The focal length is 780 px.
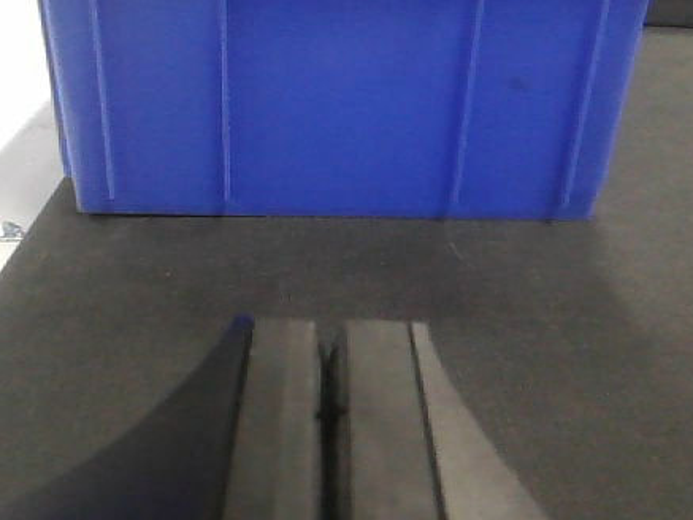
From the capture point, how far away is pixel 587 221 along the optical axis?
0.486 m

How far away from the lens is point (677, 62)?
85.5 centimetres

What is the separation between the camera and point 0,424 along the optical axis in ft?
0.989

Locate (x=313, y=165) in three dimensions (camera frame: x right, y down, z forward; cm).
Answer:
(-1.9, -5.5, 44.7)

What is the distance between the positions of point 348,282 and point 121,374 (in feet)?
0.412

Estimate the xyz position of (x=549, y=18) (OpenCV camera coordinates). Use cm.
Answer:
(10.7, -12.8, 41.3)

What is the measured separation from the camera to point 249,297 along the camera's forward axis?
0.385 m

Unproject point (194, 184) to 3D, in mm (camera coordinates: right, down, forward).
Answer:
(-88, -44, 446)

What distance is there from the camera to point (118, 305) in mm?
374

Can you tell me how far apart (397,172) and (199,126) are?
0.117 m

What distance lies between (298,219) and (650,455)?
0.229 metres

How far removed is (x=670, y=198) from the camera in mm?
529

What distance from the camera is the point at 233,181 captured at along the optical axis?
1.466 ft

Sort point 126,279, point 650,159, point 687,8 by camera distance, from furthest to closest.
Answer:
point 687,8, point 650,159, point 126,279

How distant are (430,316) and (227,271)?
0.107 metres

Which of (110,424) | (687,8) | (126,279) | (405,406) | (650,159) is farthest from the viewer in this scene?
(687,8)

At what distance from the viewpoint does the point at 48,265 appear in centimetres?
40.3

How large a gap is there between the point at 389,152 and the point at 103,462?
1.244 ft

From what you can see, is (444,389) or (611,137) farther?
(611,137)

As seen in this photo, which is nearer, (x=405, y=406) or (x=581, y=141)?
(x=405, y=406)

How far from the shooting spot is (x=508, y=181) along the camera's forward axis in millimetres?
464

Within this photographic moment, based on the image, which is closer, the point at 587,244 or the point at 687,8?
the point at 587,244

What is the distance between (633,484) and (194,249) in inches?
9.48
